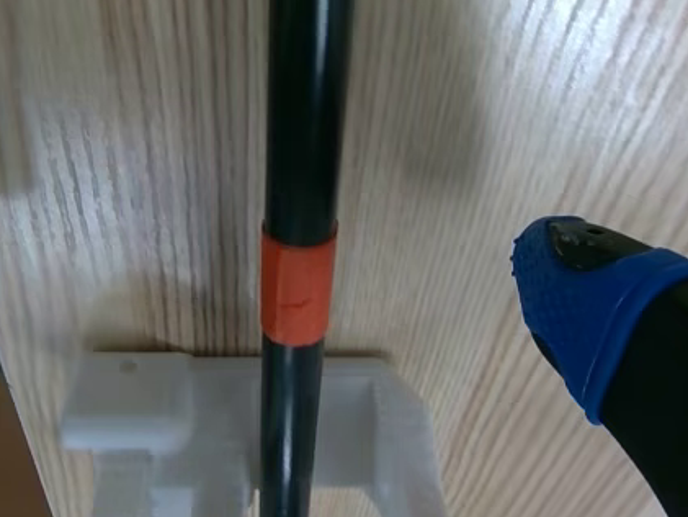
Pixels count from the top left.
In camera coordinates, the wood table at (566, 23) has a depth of 10.9 cm.
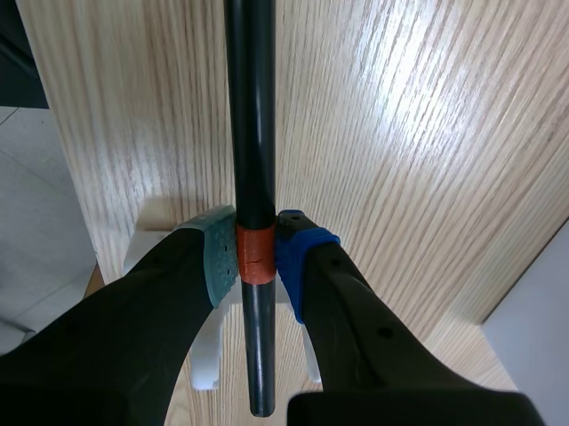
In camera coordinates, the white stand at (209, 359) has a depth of 12.3 cm.
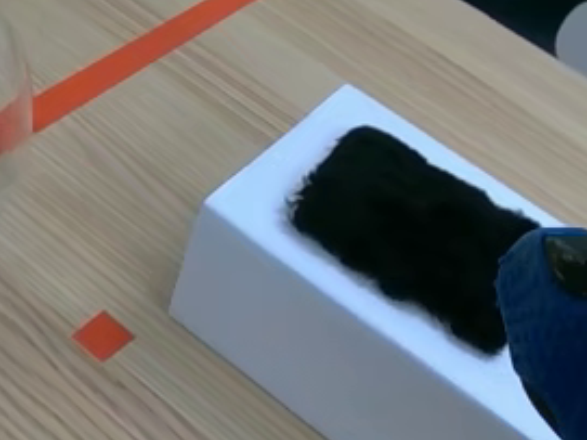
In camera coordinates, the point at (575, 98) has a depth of 58.2 cm.
